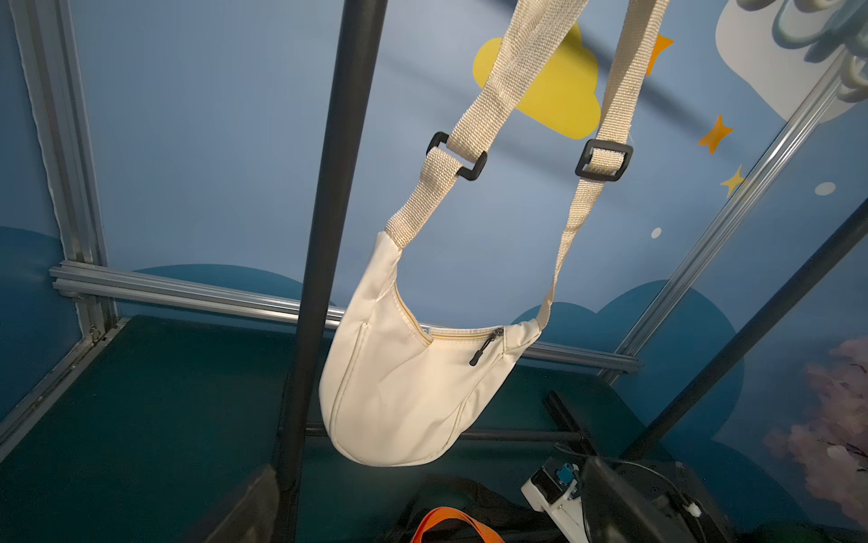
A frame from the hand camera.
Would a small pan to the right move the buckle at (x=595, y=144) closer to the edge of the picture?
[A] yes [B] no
B
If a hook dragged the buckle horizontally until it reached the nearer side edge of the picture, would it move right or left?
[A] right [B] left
A
